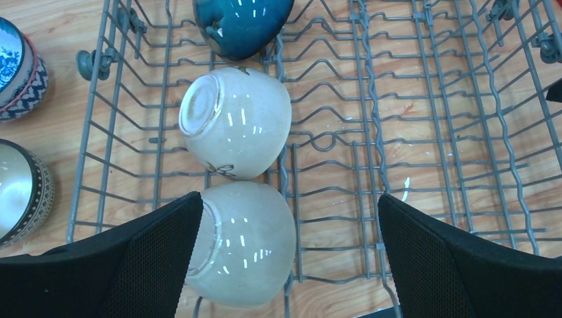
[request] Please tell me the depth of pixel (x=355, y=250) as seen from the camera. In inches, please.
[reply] About 12 in.
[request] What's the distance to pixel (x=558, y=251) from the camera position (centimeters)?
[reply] About 31 cm.
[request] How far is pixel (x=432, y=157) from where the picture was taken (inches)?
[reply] About 13 in.
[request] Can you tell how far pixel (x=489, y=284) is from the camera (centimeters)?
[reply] About 6 cm.
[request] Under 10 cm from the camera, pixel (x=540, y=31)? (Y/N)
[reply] N.
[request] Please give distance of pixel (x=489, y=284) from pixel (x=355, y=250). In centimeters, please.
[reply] About 26 cm.
